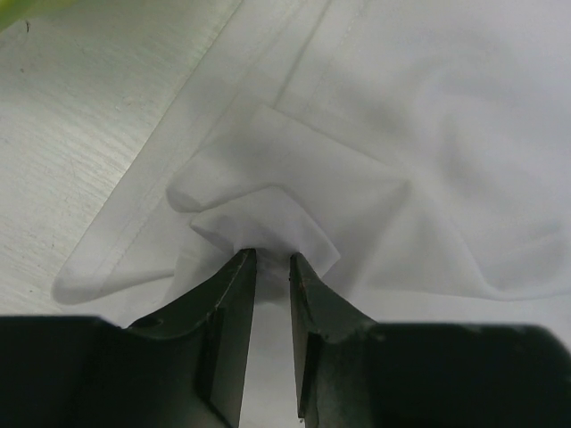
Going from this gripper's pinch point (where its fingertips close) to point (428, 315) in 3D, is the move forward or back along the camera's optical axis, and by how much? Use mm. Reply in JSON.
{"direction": "forward", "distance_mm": 30}

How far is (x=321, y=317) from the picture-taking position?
0.078m

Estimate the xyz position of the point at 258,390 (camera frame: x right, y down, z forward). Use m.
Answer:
(-0.013, 0.092, 0.185)

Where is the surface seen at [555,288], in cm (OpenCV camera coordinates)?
(14.2, 3.7, 18.1)

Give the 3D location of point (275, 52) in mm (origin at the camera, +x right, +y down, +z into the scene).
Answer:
(-3, -62, 131)

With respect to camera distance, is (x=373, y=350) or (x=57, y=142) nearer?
(x=373, y=350)

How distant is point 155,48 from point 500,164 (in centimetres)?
15.1

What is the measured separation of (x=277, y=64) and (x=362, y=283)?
0.345 ft

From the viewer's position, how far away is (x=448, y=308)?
179mm

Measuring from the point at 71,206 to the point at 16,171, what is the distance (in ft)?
0.077

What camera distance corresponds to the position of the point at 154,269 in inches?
6.15

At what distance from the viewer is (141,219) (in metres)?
0.148

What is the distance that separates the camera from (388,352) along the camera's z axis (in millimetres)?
31

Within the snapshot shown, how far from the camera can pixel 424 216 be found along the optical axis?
0.160 meters

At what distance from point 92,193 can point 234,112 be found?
6.7cm

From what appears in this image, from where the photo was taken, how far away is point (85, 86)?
0.129 m

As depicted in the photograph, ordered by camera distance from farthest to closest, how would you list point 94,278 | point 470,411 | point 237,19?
1. point 94,278
2. point 237,19
3. point 470,411

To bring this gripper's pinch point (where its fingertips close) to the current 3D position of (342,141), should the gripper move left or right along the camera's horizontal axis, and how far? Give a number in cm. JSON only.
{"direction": "right", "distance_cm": 2.9}

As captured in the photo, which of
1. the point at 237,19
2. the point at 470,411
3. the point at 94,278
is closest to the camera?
the point at 470,411

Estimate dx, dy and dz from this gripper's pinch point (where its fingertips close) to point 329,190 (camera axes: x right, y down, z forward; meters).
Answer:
(0.025, -0.029, 0.002)

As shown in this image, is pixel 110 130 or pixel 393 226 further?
pixel 393 226

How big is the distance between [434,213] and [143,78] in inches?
5.29

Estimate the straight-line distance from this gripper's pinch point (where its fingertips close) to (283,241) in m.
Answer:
0.009

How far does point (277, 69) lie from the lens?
0.437 feet

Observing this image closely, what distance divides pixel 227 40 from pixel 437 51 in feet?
0.267

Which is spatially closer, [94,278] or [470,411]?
[470,411]

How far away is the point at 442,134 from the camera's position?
14.8cm
